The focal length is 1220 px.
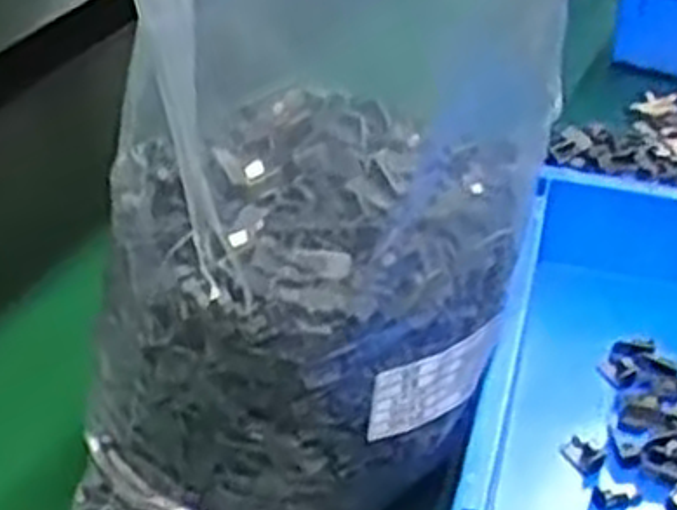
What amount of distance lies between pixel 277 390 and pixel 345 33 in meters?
0.171

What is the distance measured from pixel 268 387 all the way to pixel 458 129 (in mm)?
147

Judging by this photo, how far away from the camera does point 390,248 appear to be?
0.463 m

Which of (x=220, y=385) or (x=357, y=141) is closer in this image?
(x=220, y=385)

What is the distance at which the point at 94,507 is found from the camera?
19.91 inches

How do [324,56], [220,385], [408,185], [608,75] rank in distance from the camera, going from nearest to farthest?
[220,385]
[408,185]
[324,56]
[608,75]

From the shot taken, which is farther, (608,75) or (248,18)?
(608,75)

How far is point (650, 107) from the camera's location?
0.896 metres

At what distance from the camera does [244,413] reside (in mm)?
447

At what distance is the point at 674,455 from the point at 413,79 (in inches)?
8.12

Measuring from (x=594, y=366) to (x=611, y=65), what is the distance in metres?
0.400

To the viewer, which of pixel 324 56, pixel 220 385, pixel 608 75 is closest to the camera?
pixel 220 385

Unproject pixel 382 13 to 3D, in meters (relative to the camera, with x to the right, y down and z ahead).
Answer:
(0.018, -0.100, 0.508)

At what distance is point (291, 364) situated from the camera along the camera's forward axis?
42.2cm

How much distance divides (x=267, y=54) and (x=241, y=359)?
18.5 centimetres

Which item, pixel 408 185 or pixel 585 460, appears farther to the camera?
pixel 585 460

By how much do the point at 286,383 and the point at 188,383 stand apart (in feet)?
0.130

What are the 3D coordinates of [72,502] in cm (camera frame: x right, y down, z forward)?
(-11.0, 10.3, 51.2)

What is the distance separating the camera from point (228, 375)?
0.433 meters

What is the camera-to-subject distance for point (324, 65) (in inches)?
21.32

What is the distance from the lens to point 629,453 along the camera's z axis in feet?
1.808

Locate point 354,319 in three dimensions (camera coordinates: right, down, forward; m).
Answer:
(0.005, 0.022, 0.424)

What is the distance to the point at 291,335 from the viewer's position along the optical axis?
0.417 meters
